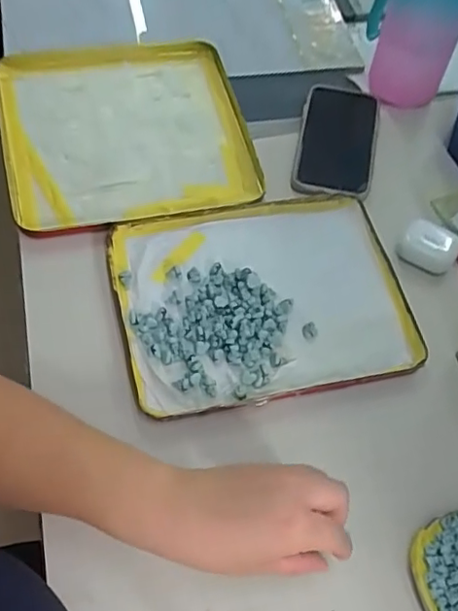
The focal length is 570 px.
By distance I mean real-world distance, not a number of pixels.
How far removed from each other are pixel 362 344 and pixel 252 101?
1.151ft

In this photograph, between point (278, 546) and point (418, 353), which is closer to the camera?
point (278, 546)

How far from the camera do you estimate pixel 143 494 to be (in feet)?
1.054

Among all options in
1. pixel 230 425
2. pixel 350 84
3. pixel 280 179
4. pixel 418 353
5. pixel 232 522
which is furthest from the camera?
pixel 350 84

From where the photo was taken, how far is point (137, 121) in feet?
2.134

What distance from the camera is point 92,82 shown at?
668 millimetres

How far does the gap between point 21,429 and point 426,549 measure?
291 mm

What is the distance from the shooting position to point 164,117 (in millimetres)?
654

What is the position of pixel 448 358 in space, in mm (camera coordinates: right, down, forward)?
(191, 50, 500)

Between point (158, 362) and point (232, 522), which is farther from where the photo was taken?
point (158, 362)

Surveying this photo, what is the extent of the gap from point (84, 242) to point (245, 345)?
18.2 centimetres

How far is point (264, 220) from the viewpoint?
0.575 meters

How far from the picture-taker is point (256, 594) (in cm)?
36.8

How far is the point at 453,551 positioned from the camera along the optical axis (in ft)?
1.250

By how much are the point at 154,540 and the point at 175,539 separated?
0.013 m

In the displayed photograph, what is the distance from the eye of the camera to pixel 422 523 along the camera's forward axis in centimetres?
39.8

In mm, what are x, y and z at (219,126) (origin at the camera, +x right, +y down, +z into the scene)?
(-11, -177, 637)

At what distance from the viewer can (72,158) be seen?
61.5 centimetres

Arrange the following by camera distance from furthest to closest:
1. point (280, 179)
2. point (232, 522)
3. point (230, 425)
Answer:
point (280, 179), point (230, 425), point (232, 522)

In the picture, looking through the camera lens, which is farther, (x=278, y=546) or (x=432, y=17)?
(x=432, y=17)

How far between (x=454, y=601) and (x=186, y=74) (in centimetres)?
60.3

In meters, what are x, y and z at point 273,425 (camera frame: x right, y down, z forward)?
(0.036, 0.098, 0.443)

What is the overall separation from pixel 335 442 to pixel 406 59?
483 millimetres
